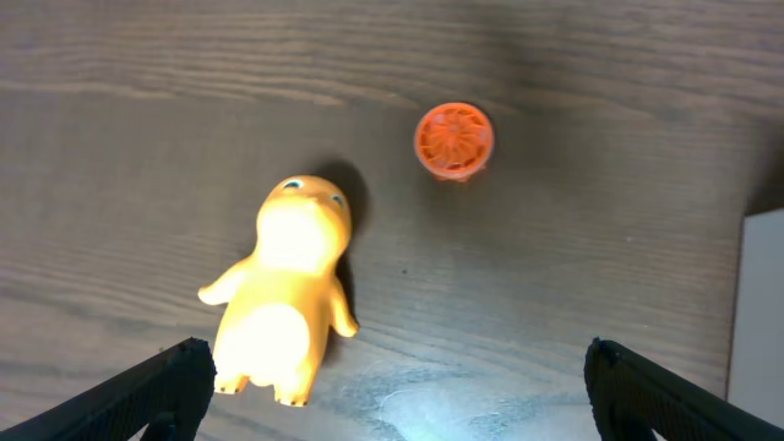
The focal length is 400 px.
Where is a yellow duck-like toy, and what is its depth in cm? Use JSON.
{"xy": [282, 289], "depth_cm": 23.4}
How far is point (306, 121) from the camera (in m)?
0.314
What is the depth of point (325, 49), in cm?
32.1
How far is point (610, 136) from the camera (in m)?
0.269
